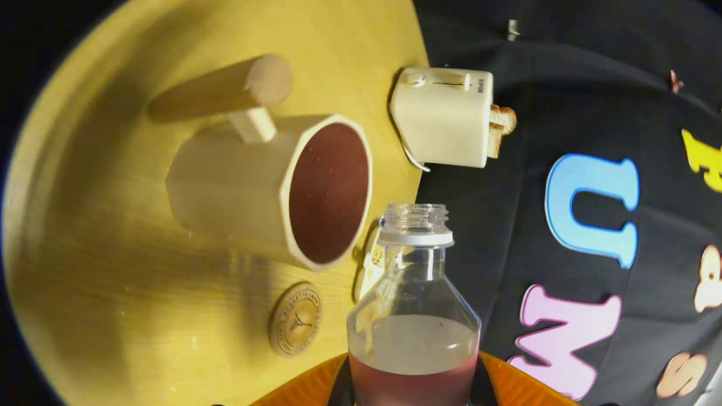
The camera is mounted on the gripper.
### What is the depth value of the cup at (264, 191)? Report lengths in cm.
11.2 centimetres

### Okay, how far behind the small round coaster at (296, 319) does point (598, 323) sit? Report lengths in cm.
19.9 centimetres

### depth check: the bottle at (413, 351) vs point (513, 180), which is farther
point (513, 180)

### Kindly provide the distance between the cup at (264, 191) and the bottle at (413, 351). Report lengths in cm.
9.2 centimetres

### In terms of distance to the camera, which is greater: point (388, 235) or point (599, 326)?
point (599, 326)

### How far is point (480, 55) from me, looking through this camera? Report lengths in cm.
78.8 centimetres

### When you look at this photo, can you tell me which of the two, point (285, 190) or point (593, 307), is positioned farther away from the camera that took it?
point (593, 307)

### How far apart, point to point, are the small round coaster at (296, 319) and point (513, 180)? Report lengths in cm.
62.9 centimetres

